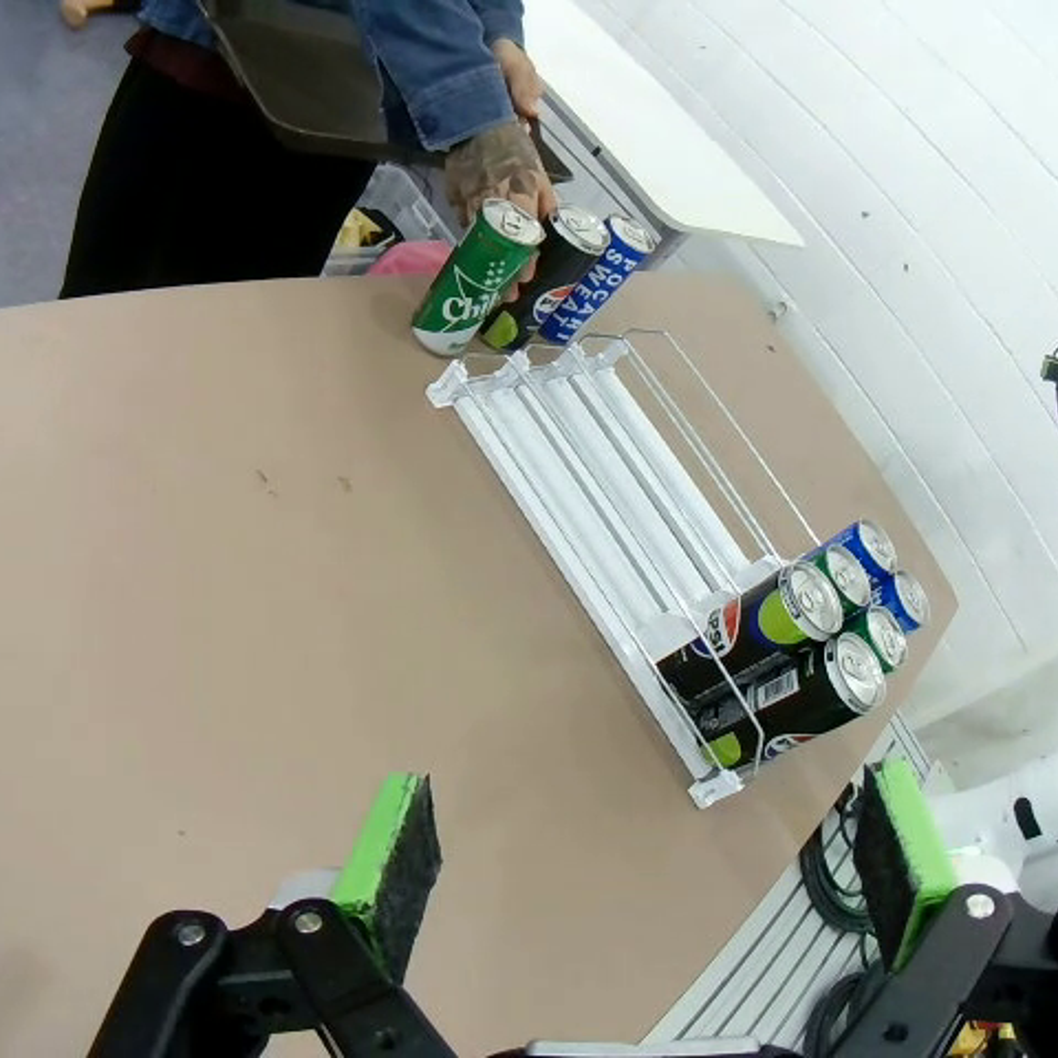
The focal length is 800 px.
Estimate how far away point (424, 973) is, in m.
0.376
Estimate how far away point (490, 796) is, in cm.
45.8
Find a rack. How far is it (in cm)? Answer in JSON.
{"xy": [653, 538], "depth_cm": 65.9}
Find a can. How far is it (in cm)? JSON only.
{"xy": [501, 241], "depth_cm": 54.4}
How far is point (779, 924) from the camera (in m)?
0.726
